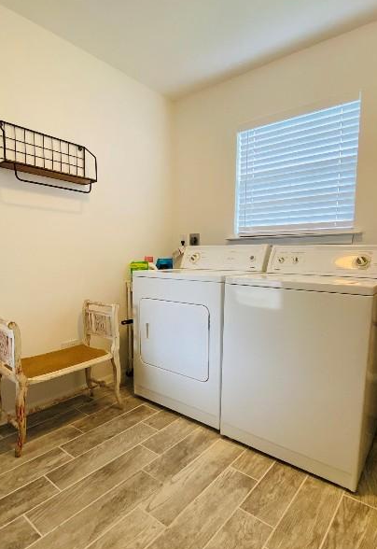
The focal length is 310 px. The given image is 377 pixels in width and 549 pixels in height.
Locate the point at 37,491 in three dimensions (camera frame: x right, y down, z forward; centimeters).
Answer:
(-66, 95, 125)

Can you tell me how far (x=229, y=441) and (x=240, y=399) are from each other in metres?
0.27

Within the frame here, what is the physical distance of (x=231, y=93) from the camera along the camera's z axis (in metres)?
2.54

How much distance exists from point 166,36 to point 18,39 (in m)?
0.86

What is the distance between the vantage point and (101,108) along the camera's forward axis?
2362 millimetres

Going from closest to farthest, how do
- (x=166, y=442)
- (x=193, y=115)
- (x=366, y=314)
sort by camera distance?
(x=366, y=314), (x=166, y=442), (x=193, y=115)

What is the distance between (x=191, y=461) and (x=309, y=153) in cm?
203

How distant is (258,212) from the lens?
7.96ft

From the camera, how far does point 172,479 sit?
1.33 meters

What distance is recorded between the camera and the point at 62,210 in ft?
6.99

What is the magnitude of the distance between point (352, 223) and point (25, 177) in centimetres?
203

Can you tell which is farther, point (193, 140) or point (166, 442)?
point (193, 140)

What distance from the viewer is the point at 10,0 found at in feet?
5.99

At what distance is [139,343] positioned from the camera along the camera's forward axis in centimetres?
213

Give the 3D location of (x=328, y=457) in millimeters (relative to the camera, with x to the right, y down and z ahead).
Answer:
(628, 817, 1307)

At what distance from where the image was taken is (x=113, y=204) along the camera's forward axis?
2.45 metres

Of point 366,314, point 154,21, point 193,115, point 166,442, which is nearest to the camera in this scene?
point 366,314

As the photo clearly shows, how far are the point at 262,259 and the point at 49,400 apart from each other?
1.71 meters

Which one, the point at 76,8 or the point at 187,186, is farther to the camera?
the point at 187,186

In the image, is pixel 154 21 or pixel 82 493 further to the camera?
pixel 154 21

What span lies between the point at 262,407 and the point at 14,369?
1250 mm

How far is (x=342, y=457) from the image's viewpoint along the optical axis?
1.27 meters

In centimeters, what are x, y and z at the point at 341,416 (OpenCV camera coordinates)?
(66, 62, 128)
